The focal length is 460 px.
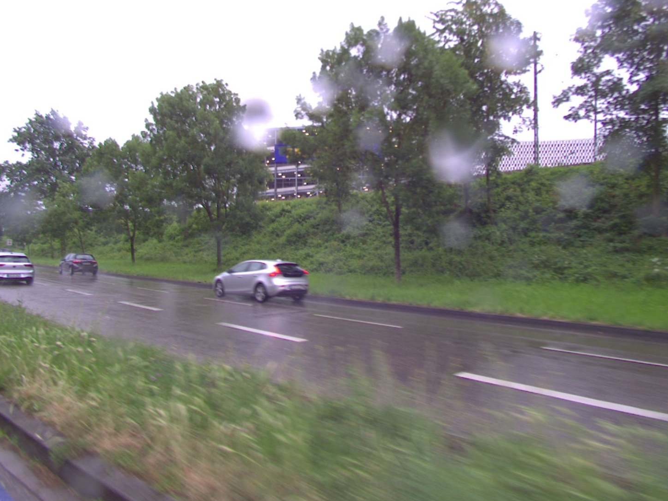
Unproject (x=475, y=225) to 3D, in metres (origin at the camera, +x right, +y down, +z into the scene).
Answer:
(7.68, -1.30, 24.80)

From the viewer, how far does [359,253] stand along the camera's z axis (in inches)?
1077

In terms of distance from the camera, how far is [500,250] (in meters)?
20.2

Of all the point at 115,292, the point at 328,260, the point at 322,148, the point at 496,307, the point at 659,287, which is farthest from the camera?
the point at 328,260

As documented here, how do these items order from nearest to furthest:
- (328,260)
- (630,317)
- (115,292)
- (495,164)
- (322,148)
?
(630,317) → (322,148) → (115,292) → (495,164) → (328,260)

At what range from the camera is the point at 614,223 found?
19624 millimetres

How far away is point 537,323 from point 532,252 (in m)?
9.22

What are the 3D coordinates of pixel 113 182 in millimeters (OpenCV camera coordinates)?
(-17869, -5358, 37230)

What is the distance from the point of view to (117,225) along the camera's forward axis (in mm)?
37818

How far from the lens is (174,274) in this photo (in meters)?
32.1

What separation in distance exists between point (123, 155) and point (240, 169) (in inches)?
685

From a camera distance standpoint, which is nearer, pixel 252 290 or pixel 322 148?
pixel 252 290

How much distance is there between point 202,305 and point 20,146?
2629 inches

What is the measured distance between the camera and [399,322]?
47.6 ft

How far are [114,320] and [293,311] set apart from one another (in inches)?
201

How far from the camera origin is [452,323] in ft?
42.8

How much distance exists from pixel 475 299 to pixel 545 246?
8.07 metres

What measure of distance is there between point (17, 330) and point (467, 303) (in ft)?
34.4

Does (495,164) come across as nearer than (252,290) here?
No

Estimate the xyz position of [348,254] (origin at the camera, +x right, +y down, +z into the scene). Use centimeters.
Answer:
(85, 25, 2724)

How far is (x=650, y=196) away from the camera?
20.5 metres

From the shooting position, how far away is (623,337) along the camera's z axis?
31.3ft

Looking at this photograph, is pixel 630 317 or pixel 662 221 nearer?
pixel 630 317
